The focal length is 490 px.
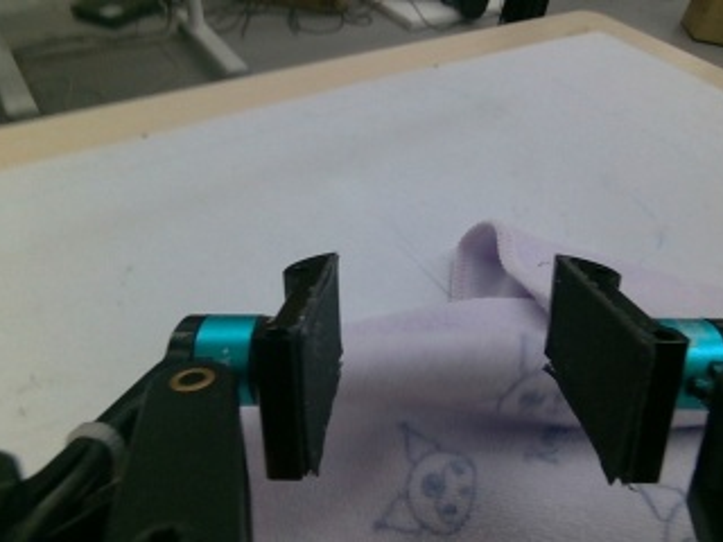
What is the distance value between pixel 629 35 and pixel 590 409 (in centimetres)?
51.6

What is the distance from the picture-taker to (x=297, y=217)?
23.0 centimetres

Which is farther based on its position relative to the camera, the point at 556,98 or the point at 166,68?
the point at 166,68

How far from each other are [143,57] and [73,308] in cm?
175.0

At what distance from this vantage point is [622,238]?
23.5cm

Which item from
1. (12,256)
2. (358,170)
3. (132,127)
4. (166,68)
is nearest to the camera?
(12,256)

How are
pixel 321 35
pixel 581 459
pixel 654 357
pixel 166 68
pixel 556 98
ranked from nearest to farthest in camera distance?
1. pixel 654 357
2. pixel 581 459
3. pixel 556 98
4. pixel 166 68
5. pixel 321 35

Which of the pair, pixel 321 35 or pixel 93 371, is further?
pixel 321 35

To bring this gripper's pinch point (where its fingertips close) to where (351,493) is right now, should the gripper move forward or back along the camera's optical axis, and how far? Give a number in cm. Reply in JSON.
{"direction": "forward", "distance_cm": 3.6}

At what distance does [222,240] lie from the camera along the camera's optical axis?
8.57 inches

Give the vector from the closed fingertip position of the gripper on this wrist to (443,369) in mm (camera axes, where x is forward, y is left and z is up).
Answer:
(43, -8, -24)

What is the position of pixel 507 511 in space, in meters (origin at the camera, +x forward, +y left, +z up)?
(0.146, -0.045, -0.073)

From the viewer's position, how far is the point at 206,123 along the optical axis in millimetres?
280

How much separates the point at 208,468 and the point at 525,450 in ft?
0.43

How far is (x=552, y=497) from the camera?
14.9cm

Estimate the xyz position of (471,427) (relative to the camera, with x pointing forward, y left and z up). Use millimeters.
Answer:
(163, -37, -53)

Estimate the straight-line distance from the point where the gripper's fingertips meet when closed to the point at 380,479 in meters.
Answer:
0.07

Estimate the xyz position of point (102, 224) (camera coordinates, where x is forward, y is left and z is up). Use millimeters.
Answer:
(221, 112, 20)

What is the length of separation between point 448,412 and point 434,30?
2.10 meters

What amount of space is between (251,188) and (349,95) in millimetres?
108

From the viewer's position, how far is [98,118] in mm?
302

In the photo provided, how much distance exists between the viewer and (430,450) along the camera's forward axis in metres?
0.16

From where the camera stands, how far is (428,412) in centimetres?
16.4

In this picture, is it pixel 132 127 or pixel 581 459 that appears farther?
pixel 132 127

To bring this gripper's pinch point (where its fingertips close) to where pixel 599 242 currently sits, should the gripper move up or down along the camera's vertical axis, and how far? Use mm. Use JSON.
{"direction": "up", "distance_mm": 21}

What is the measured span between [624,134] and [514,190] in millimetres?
111

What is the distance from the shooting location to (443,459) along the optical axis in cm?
15.6
